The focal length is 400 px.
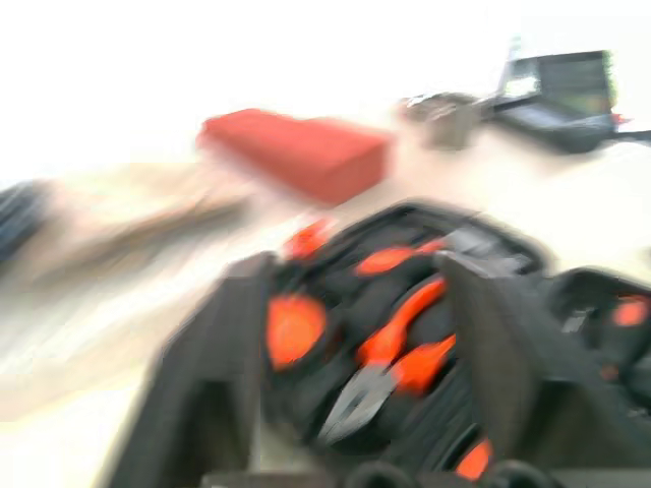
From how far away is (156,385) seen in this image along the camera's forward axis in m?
0.067

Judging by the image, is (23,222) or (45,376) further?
(23,222)

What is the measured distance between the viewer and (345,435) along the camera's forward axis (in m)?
0.191

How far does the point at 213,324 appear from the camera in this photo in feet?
0.243

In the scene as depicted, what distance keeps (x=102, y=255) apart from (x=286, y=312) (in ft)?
0.574

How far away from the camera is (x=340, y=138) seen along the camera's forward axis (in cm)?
46.2

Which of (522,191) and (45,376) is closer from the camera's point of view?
(45,376)

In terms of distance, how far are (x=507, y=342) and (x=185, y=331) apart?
0.059 m

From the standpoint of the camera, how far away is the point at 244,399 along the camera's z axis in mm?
70

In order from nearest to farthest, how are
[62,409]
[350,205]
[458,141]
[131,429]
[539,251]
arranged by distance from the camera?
[131,429] < [62,409] < [539,251] < [350,205] < [458,141]

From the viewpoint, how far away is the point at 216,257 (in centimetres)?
34.1

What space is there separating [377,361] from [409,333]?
37mm

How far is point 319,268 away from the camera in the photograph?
11.61 inches

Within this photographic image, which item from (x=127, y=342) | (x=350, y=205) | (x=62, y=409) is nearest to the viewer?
(x=62, y=409)

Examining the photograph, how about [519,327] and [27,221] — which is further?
[27,221]

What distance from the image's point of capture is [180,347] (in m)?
0.072

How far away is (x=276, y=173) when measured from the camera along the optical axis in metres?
0.448

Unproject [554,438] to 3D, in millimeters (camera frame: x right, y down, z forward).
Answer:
(41, 34, 71)

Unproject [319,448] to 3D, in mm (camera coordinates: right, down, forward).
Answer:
(-2, 93, 183)

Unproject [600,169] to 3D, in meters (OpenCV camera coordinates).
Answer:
(0.381, -0.107, 0.547)

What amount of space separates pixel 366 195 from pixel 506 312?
0.390m

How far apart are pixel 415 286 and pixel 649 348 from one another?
0.145 meters
